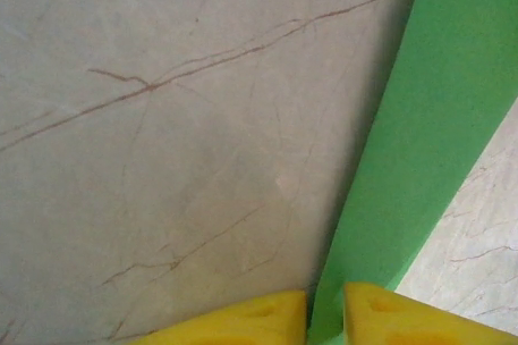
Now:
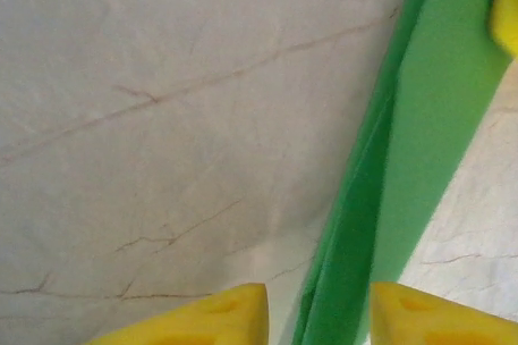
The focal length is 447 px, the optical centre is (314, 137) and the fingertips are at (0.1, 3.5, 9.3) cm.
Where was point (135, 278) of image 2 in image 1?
[128, 314]
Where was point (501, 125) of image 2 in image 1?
out of view
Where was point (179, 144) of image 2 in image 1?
[183, 144]
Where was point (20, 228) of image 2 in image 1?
out of view
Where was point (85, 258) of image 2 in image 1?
[61, 297]
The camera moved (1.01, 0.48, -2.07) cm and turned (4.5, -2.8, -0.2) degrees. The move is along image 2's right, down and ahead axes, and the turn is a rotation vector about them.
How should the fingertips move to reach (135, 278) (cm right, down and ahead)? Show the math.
Match in image 1: (128, 314)
Lens distortion: small
Without the rotation = (128, 314) rotated by (-4.5, 2.8, 0.2) degrees = (147, 351)
Disparity in y = 351 − 278 = 73 px
Pixels from centre = 351 − 137 = 214 px
Depth = (focal length × move down − pixels from centre × move ahead) ÷ disparity = (447 × 0.48 − 214 × (-2.07)) ÷ 73 = (214.56 − (-442.98)) ÷ 73 = 657.54 ÷ 73 = 9.0 cm
Right of the camera = (x − centre x) × depth ÷ focal length = (135 − 314) × 9.0 ÷ 447 = -3.6 cm
Down from the camera = (y − centre y) × depth ÷ focal length = (278 − 137) × 9.0 ÷ 447 = 2.8 cm
From the fingertips = (right, down, depth) − fingertips = (-3.6, 2.8, 9.0) − (0.1, 3.5, 9.3) = (-3.7, -0.7, -0.3) cm
Would the fingertips close on that exact spot? maybe
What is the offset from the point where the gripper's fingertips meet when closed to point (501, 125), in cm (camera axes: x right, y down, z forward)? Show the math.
Match in image 1: out of view, so can't triangulate
Depth ≈ 14.4 cm
Right of the camera = (x − centre x) × depth ÷ focal length = (501 − 314) × 14.4 ÷ 447 = 6.0 cm
Down from the camera = (y − centre y) × depth ÷ focal length = (125 − 137) × 14.4 ÷ 447 = -0.4 cm
From the fingertips = (right, down, depth) − fingertips = (6.0, -0.4, 14.4) − (0.1, 3.5, 9.3) = (5.9, -3.9, 5.1) cm
Would the fingertips close on that exact spot? no
